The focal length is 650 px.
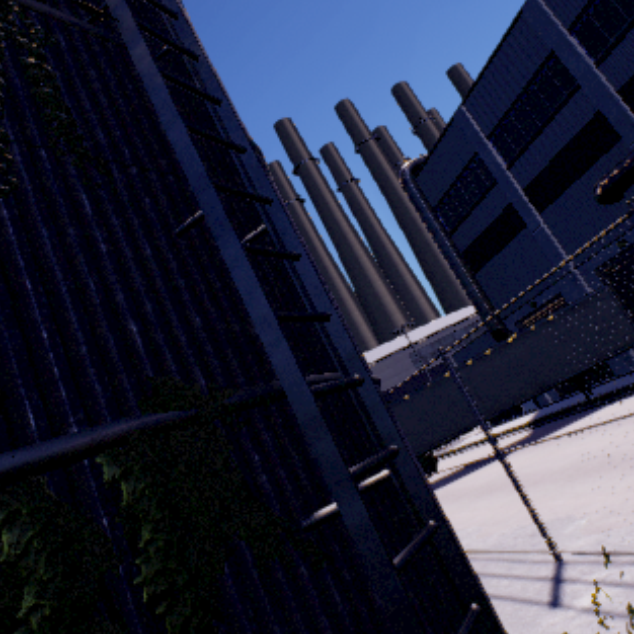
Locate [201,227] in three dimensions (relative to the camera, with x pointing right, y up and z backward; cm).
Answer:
(-84, 67, -464)

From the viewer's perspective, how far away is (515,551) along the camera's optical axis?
427 inches

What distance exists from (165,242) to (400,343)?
63.4 metres

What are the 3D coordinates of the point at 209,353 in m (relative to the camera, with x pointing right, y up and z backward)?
(-0.66, -0.19, -4.03)

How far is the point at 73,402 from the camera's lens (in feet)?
10.2

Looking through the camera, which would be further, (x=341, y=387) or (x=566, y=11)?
(x=566, y=11)

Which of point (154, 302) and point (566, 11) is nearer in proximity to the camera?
point (154, 302)

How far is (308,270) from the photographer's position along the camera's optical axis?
194 inches

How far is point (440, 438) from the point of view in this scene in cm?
2948

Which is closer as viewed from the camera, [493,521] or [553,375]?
[493,521]

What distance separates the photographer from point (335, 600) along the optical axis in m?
3.90

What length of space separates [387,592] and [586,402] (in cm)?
2595

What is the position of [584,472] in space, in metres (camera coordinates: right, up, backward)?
(5.82, -3.23, -15.30)

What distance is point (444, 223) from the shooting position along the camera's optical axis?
3974 cm

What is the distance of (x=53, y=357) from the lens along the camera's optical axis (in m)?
3.12

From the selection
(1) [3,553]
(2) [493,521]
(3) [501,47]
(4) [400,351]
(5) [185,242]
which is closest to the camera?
(1) [3,553]

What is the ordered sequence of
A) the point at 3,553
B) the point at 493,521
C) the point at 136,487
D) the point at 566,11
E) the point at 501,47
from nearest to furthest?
the point at 3,553 → the point at 136,487 → the point at 493,521 → the point at 566,11 → the point at 501,47

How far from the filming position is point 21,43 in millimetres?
3891

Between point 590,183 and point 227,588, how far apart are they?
92.7 ft

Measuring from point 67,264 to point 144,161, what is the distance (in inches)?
52.9

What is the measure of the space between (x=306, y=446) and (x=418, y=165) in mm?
37364

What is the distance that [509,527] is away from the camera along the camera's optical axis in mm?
13974

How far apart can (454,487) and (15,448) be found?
78.2 ft
